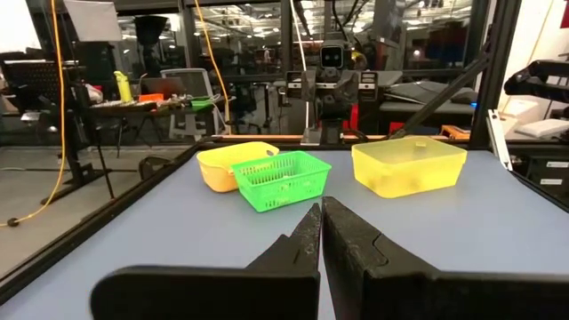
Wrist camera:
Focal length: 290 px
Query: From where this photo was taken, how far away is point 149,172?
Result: 62.6 cm
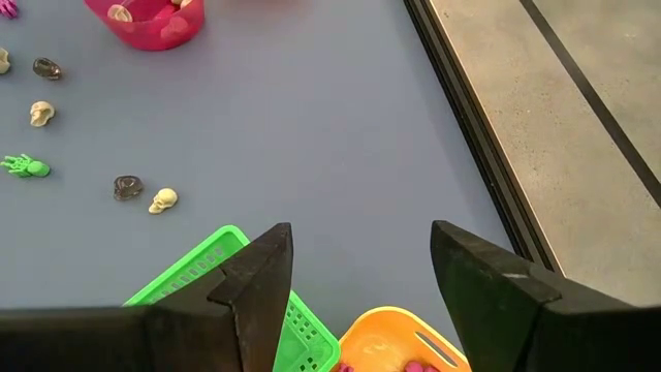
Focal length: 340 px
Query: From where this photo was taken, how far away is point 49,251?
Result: 26.7 cm
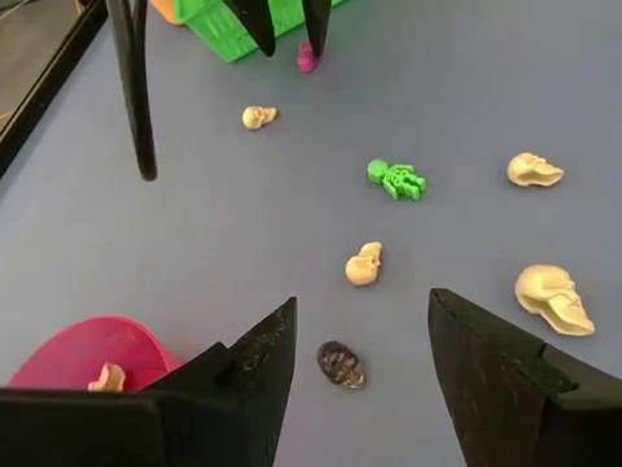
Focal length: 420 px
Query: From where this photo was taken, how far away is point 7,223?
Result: 37.2 cm
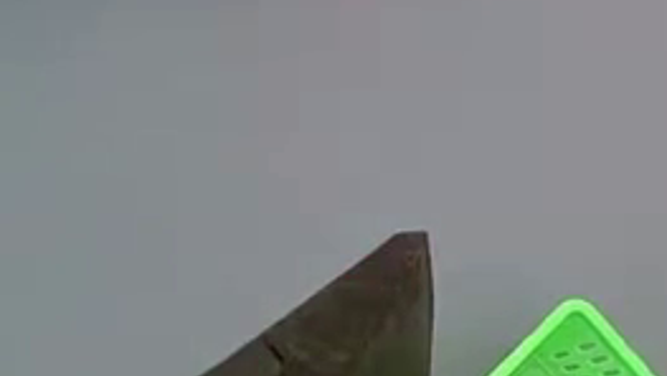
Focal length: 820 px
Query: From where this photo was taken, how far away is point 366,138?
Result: 36.9 cm
